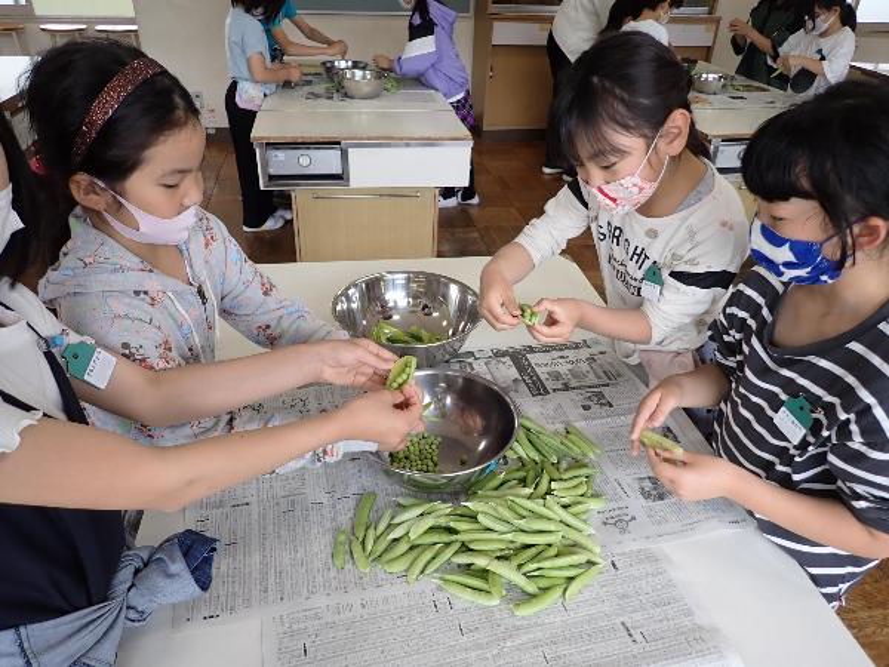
**Question:** How long is the large stainless steel bowl at (411, 310), measured along its longest visible side?
**Answer:** 237 mm.

**Question:** From the camera, how far is the pile of pea pods?
**Answer:** 946 mm.

**Question:** depth check: the sparkly headband vs the large stainless steel bowl at (411, 310), which is farther
**Answer:** The large stainless steel bowl.

